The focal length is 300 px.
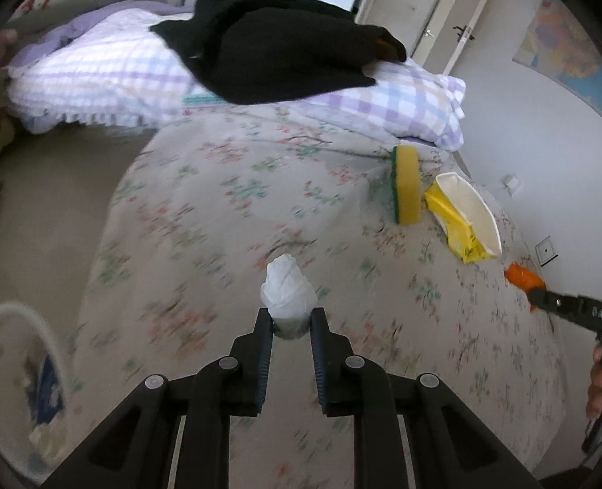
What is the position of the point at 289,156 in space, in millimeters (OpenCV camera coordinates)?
(-13, -106, 286)

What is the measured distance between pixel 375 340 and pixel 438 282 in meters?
0.112

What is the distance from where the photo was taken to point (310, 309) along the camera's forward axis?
0.107 m

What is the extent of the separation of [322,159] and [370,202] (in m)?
0.083

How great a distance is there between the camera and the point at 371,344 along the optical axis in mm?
181

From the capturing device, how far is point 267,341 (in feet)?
0.278

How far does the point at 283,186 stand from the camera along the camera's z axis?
25.3 centimetres

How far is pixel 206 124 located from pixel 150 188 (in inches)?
4.10

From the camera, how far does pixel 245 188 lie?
0.237m

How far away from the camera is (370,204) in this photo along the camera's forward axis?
27.3cm

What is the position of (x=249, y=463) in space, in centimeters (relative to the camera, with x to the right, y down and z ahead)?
(-3.2, 13.9, 10.9)

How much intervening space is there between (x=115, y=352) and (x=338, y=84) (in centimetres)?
36.0

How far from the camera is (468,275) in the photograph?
264mm

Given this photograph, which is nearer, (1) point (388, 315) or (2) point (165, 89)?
(1) point (388, 315)

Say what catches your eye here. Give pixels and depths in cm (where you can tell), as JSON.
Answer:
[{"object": "bed", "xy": [220, 208], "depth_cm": 21.7}, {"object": "crumpled white tissue", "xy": [288, 289], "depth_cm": 10.6}, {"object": "bin", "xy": [17, 387]}]

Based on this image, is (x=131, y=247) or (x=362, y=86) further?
(x=362, y=86)

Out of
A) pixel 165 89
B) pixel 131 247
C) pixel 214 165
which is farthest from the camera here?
pixel 165 89

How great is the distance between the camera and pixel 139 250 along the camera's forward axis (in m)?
0.176
